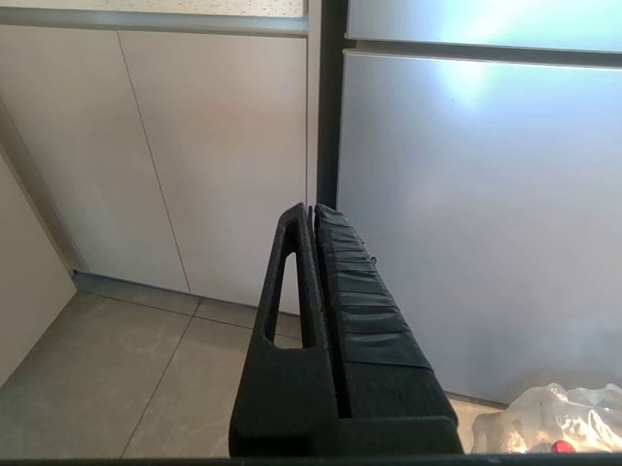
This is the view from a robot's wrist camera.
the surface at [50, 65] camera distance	0.700 metres.
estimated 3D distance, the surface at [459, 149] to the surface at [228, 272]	0.587 metres.
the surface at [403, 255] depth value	0.705 metres.
